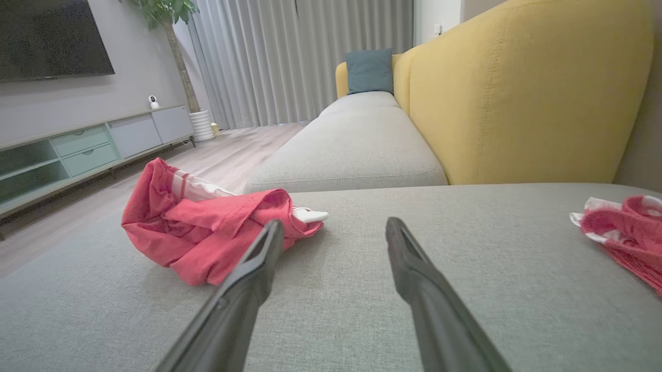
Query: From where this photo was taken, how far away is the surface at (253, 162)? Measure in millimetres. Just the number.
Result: 2135
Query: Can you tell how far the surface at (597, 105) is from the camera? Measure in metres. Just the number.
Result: 0.441
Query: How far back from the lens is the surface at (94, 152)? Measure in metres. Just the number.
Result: 1.932
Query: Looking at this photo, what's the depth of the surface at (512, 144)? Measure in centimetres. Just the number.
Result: 50.1
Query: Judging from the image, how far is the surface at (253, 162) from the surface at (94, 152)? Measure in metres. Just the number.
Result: 1.214
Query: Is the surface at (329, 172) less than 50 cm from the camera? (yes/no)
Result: No.
